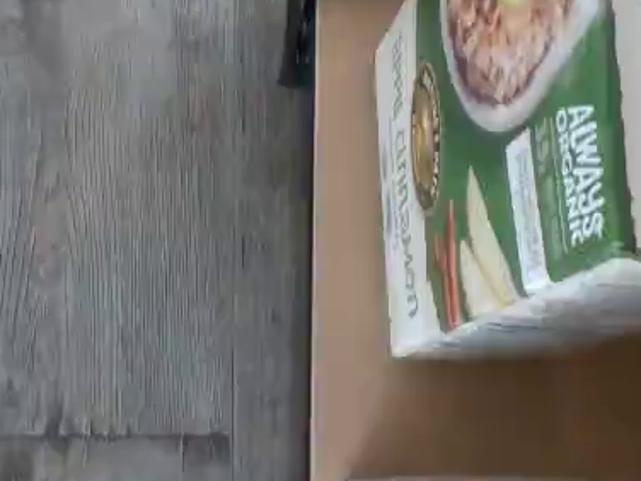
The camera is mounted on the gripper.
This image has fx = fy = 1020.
**Find the distance between the surface at (292, 352) and the camera. In inches, please. A rough figure will do. Just the number.**
18

**Camera distance of the surface at (36, 244) in inches? A rough figure will do. Just the number.**
18

**please estimate depth for the surface at (99, 128)
In inches, please. A rough figure will do. Just the number.**
19

**The surface at (202, 239) to the surface at (36, 244), how far in inches? A rough figure will do. Just the number.**
3

**How far would I have to move to get from the surface at (174, 374) to the surface at (232, 123) in a straight line in inches? A rough figure will do. Just the number.**
5

**please estimate depth for the surface at (232, 123)
In inches, please. A rough figure will do. Just the number.**
19

**How far away does the surface at (251, 2) sit from the point where this was shot in inches? A rough figure will do. Just the number.**
20

